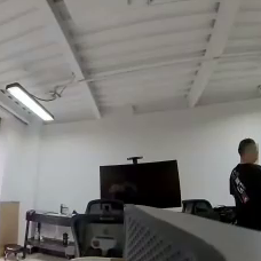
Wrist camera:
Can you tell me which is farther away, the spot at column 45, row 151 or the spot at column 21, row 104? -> The spot at column 45, row 151.
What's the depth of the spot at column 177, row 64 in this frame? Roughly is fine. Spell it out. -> Two hundred seventy-three centimetres.
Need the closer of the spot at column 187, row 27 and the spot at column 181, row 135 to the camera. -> The spot at column 187, row 27.
